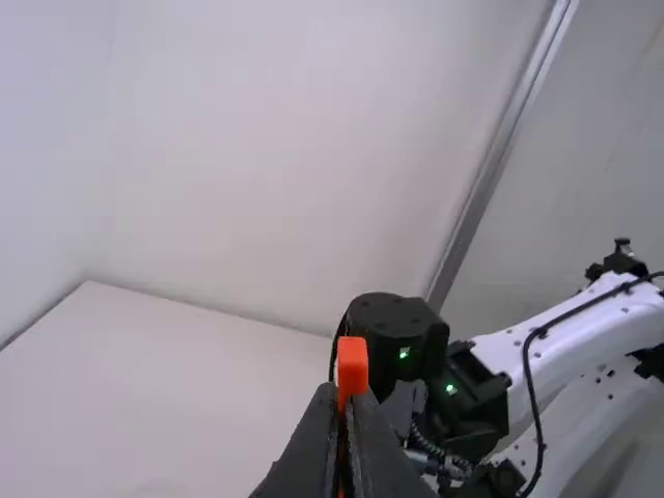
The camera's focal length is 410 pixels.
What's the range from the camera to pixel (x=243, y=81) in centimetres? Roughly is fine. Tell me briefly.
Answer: About 79 centimeters.
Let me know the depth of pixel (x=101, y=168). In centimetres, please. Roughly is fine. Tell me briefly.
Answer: About 83 centimeters from the camera.
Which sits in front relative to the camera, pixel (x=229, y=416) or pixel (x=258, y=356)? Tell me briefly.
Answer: The closer one is pixel (x=229, y=416).
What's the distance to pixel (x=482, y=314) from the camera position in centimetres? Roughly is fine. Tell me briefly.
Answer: About 101 centimeters.
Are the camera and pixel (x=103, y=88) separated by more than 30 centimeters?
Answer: Yes
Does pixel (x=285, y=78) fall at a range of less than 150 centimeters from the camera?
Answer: Yes
